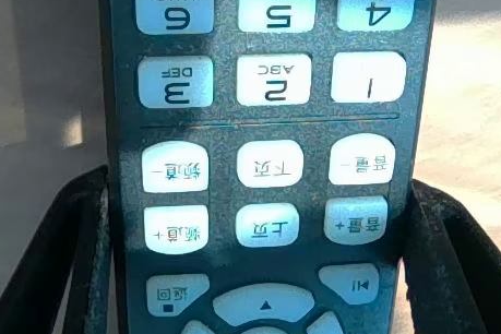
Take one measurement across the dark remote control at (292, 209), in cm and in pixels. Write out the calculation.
True span ~ 5.0 cm
Edges: (112, 209), (404, 209)
Span in pixels = 404 - 112 = 292 px
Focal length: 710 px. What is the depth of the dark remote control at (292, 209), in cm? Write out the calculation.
Distance from the camera = focal length * true span / span in pixels = 710 * 5.0 / 292 = 12.2 cm
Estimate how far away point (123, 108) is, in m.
0.112
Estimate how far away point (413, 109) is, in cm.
11.7
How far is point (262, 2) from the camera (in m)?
0.109
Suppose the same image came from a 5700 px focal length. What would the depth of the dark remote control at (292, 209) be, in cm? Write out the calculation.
Distance from the camera = focal length * true span / span in pixels = 5700 * 5.0 / 292 = 97.6 cm
